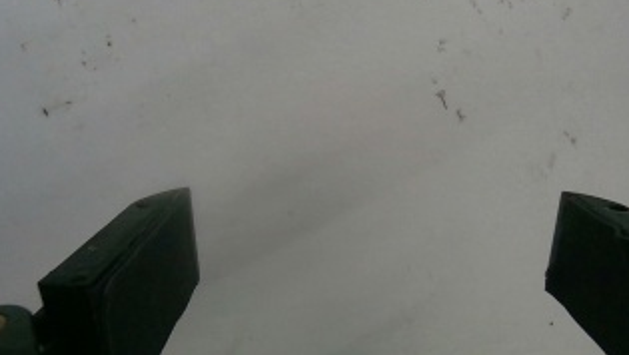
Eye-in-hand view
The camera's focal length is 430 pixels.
How much is the distance from the point at (110, 190) to the point at (508, 82), in millimetres? A rough figure will do. Reply in plain English.
Answer: roughly 159 millimeters
Tell me the distance from the camera to the point at (466, 152). Measure in millimetres. A rough figure will do. Reply in plain English.
Answer: 174 millimeters or so.
Depth of the point at (474, 28) from the viewer, in millimetres? A rough figure will do. Reply in plain English.
Answer: Looks like 172 millimeters.
What's the depth of the point at (508, 82) in this frame, in millimetres? A rough figure will do. Reply in plain English.
Answer: 175 millimeters from the camera.
please estimate depth for the point at (110, 190)
Measure in millimetres. A rough figure will do. Reply in plain English.
Answer: The depth is 155 millimeters.
how far away is the point at (252, 82) from the camera in this shot
Measure in millimetres. A rough figure will do. Reply in plain English.
Answer: Approximately 161 millimeters.
